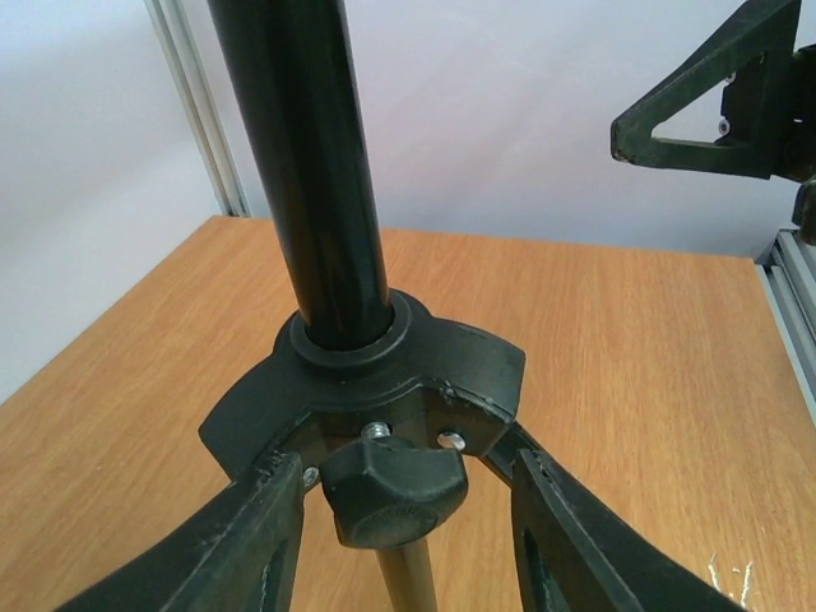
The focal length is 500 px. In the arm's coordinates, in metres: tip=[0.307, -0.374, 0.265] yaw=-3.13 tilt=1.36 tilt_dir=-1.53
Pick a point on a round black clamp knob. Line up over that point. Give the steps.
Round black clamp knob: pixel (392, 491)
Going straight down, the gripper lands at: (407, 479)
Gap right in the picture: about -0.001 m
Gap up in the picture: about -0.009 m
Picture right, in the arm's axes = (cos(yaw), sin(yaw)) = (cos(-3.13), sin(-3.13)) = (-1.000, -0.012)
Picture up, in the arm's axes = (-sin(yaw), cos(yaw)) = (0.012, -1.000)
Move = gap right * picture right + gap up * picture up = -0.001 * (-1.000, -0.012) + (-0.009) * (0.012, -1.000) = (0.001, 0.009) m
Goal = tip + move = (0.307, -0.374) + (0.001, 0.009) = (0.308, -0.365) m
Distance to move = sqrt(0.001^2 + 0.009^2) = 0.009 m
Lined up before moving (within 0.02 m)? 0.009 < 0.02, so yes
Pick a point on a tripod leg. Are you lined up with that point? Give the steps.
Tripod leg: pixel (403, 564)
Going straight down, the gripper lands at: (407, 479)
Gap right in the picture: about -0.012 m
Gap up in the picture: about 0.025 m, after correcting for the viewing angle (in raw pixels, the point is below the landing spot)
Picture right, in the arm's axes = (cos(yaw), sin(yaw)) = (cos(-3.13), sin(-3.13)) = (-1.000, -0.012)
Picture up, in the arm's axes = (-sin(yaw), cos(yaw)) = (0.012, -1.000)
Move = gap right * picture right + gap up * picture up = -0.012 * (-1.000, -0.012) + 0.025 * (0.012, -1.000) = (0.012, -0.025) m
Goal = tip + move = (0.307, -0.374) + (0.012, -0.025) = (0.319, -0.399) m
Distance to move = sqrt(0.012^2 + (-0.025)^2) = 0.028 m
Lined up (within 0.02 m)? 0.028 >= 0.02, so no
